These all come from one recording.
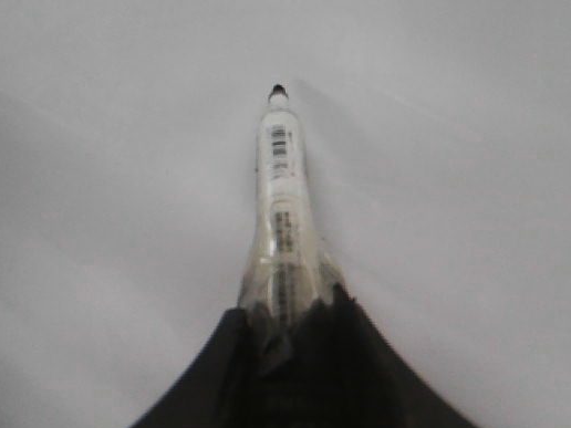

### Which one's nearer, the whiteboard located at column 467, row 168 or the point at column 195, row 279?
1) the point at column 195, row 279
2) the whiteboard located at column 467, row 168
2

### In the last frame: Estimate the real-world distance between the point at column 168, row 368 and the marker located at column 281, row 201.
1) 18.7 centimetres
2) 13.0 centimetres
2

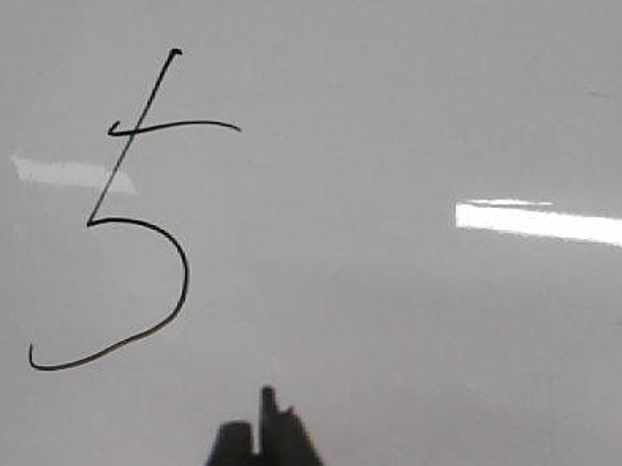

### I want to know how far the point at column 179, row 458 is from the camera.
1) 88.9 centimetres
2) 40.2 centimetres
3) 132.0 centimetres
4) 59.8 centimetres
2

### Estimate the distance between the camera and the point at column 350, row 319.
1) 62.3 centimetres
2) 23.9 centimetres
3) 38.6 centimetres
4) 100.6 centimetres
3

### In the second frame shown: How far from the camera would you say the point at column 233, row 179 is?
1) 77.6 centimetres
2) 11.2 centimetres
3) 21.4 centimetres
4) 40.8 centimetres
4

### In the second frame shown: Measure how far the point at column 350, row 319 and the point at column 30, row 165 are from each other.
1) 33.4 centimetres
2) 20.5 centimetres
2

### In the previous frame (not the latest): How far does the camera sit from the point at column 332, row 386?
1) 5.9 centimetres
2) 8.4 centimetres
2

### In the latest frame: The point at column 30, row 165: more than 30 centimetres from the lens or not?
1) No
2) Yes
2

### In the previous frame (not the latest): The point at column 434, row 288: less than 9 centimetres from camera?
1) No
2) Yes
1

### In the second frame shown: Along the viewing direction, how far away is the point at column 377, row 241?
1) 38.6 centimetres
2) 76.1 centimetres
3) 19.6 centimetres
1

